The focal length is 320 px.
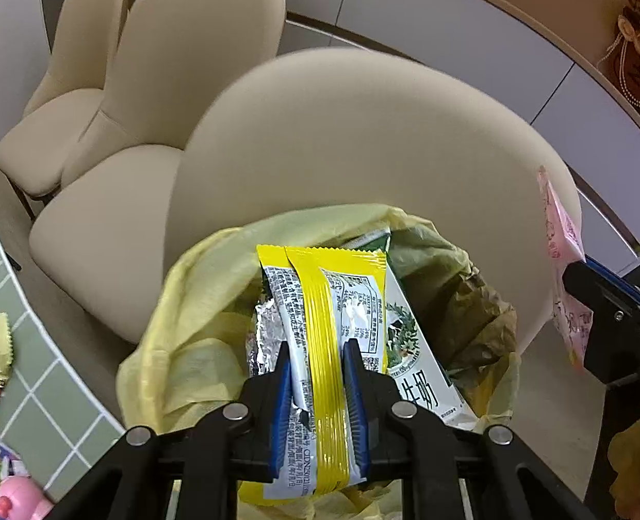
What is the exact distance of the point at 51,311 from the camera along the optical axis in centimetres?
78.8

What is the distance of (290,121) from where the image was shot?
7.43 inches

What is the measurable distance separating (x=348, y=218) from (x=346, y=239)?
14mm

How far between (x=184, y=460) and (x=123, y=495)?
0.019 meters

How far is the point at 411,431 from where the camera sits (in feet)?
0.221

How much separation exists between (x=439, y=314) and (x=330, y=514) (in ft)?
0.568

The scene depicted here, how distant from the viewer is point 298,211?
20.6 cm

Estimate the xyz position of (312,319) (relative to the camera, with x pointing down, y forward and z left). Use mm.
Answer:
(22, 118, 3)

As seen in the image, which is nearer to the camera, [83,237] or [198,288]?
[198,288]

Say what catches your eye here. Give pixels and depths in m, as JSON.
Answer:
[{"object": "open yellow plastic bin bag", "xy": [177, 338], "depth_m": 0.145}, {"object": "yellow-and-white foil snack wrapper", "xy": [321, 338], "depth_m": 0.116}, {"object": "green checked worktop", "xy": [58, 400], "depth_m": 0.130}]

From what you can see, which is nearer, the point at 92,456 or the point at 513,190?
the point at 92,456

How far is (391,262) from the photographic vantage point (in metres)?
0.246

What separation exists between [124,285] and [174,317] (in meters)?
0.462

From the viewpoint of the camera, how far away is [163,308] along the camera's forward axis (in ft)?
0.486

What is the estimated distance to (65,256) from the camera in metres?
0.496

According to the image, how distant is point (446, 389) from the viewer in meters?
0.178

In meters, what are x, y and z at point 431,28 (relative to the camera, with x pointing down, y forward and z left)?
(-0.409, 0.420, -0.194)

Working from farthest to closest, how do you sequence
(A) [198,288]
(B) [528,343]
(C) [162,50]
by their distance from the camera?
(C) [162,50], (B) [528,343], (A) [198,288]
